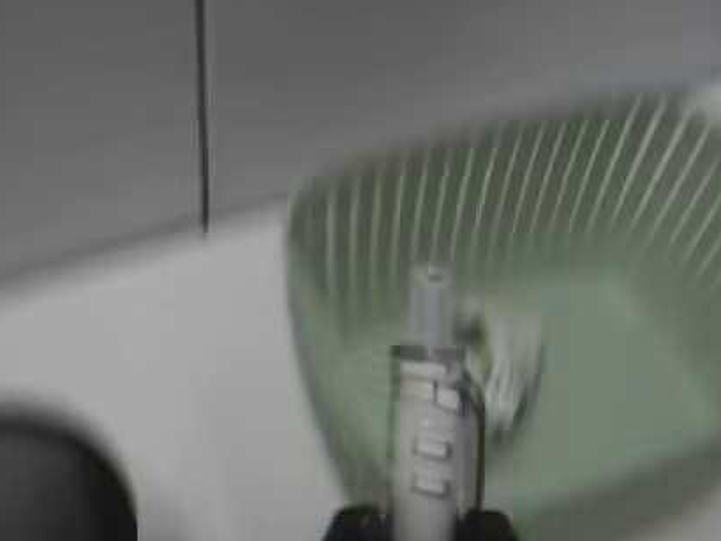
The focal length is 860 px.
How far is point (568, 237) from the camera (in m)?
0.44
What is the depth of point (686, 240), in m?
0.42
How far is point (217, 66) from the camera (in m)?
0.38
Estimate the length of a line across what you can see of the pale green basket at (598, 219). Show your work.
Physical span ≈ 17.9 cm
Opposite edges: (506, 121), (646, 517)
Span in pixels = √((646 − 506)² + (517 − 121)²) = 420 px
